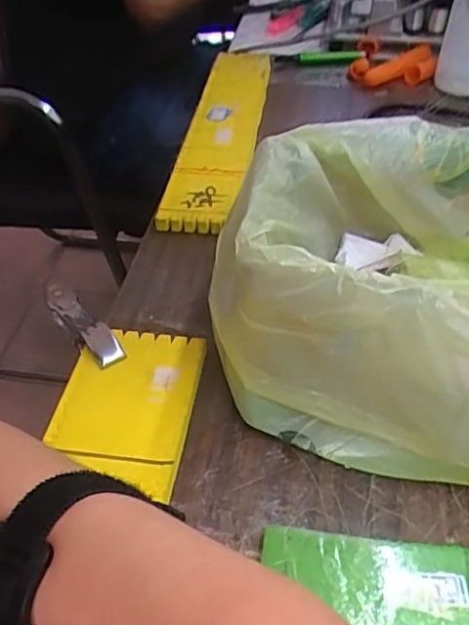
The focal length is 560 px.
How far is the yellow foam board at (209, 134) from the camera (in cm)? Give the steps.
Edge pixels: (254, 53), (186, 232)
Actual size ≈ 20.0 cm
Size in the image = sqrt((254 - 186)^2 + (232 - 53)^2) = 191 px
Distance from the camera = focal length * actual size / size in the image = 560 * 20.0 / 191 = 58.6 cm
